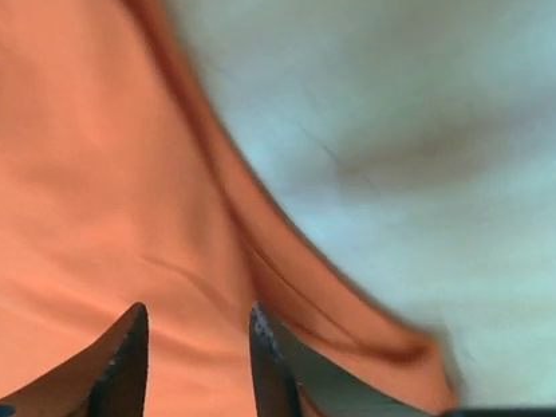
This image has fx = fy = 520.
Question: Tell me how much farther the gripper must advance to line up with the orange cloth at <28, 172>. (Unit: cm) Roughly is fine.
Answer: 9cm

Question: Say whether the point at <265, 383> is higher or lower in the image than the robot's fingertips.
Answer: Lower

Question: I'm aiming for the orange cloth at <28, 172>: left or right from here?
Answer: Left

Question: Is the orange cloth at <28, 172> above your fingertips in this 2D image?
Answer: Yes

